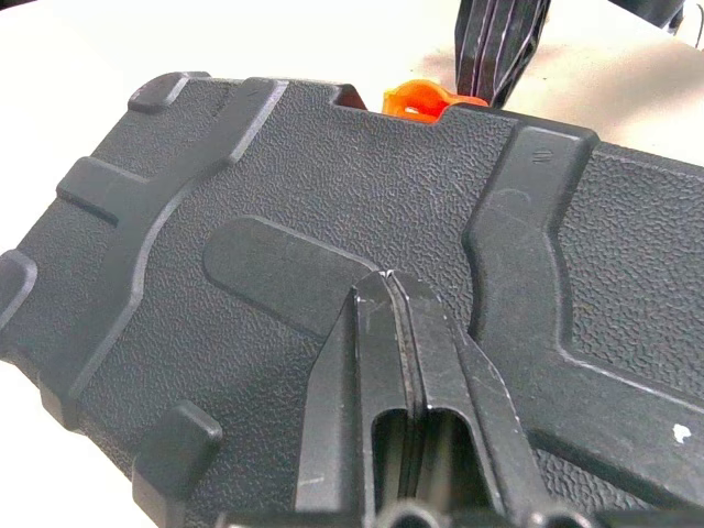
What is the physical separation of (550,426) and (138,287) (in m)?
0.13

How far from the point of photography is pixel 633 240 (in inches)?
4.34

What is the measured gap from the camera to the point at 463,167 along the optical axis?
0.13 meters

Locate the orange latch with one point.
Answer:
(425, 99)

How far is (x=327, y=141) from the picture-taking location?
147 millimetres

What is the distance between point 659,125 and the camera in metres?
0.15

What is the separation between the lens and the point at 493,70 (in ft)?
0.54

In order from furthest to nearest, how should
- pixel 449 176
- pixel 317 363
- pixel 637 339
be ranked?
pixel 449 176, pixel 637 339, pixel 317 363

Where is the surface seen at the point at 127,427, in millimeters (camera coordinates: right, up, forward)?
(-66, -48, 126)

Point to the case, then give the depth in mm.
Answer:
(265, 187), 147 mm

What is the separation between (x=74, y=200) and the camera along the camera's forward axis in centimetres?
17.6

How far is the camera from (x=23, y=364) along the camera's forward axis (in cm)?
15.0

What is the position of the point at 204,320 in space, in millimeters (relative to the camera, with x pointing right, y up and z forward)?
(-45, -17, 131)

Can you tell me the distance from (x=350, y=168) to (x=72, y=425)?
0.396 feet

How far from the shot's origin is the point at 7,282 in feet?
0.53

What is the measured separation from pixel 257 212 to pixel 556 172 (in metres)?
0.09

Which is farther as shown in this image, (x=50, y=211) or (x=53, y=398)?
(x=50, y=211)

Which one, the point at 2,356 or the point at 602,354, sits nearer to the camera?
the point at 602,354
